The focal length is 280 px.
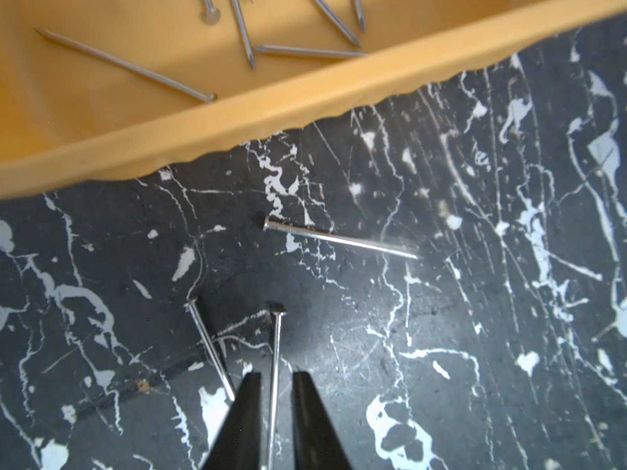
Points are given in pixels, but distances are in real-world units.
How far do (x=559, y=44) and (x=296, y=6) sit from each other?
0.400 ft

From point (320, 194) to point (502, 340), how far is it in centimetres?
10.8

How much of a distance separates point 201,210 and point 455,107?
0.12 metres

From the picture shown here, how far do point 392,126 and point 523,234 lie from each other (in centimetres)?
7.8

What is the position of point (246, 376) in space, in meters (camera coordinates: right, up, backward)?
(-0.022, -0.041, -0.087)

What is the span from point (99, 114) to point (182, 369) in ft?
0.34

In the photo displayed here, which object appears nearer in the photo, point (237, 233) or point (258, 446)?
point (258, 446)

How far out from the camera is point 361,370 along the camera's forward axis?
13.2 cm

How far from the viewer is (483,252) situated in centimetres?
14.0

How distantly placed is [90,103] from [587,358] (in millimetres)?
249

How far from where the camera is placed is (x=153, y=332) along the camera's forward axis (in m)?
0.11

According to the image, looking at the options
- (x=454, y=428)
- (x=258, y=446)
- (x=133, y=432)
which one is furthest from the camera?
(x=454, y=428)

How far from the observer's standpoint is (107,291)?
10.8 centimetres

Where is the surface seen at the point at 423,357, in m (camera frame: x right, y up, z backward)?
(0.050, -0.053, -0.138)

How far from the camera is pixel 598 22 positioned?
0.473 feet

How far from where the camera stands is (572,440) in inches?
6.14

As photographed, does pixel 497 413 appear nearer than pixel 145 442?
No

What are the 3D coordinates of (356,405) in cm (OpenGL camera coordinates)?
(1.9, -7.3, -13.3)

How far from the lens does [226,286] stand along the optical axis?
4.64 inches

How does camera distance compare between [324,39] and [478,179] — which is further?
[478,179]

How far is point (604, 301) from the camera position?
154 millimetres

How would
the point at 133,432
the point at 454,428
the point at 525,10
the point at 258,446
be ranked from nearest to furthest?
the point at 525,10 < the point at 258,446 < the point at 133,432 < the point at 454,428

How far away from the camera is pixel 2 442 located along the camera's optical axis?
0.10 m
